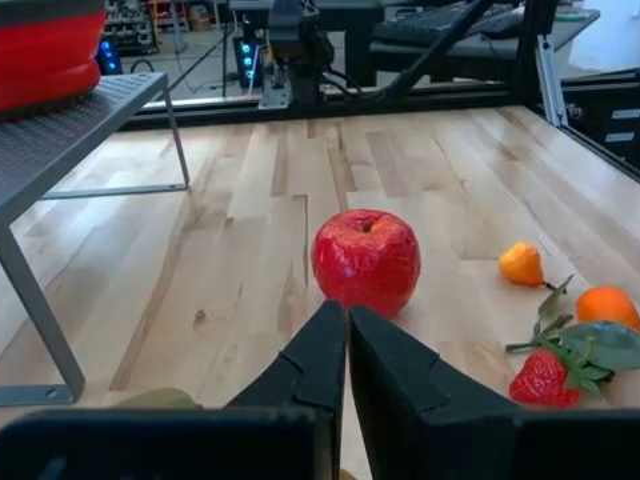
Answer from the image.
(1) Splitting the picture with one vertical line so the red tomato-like fruit at x=364, y=255 and the strawberry at x=536, y=387 land on different sides, which side gets the red tomato-like fruit at x=364, y=255: left or right?
Solution: Left
(2) Assuming the lens faces north, is the red tomato-like fruit at x=364, y=255 west or east of the strawberry at x=536, y=387?
Solution: West
(3) If the photo were a map with north at the top, would the strawberry at x=536, y=387 be south of the red tomato-like fruit at x=364, y=255?
Solution: Yes
